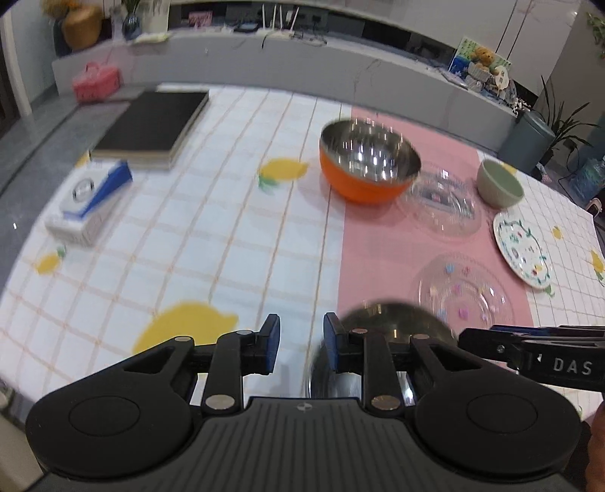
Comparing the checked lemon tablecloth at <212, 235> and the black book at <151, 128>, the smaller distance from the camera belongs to the checked lemon tablecloth.
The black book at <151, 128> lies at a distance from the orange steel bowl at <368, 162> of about 32.7 cm.
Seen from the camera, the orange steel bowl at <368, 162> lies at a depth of 35.1 cm.
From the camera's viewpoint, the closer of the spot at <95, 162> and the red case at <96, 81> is the spot at <95, 162>.
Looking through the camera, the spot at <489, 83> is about 121.8 cm away.
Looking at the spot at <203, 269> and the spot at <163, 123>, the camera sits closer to the spot at <203, 269>.
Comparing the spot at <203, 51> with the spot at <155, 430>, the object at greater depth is the spot at <203, 51>.
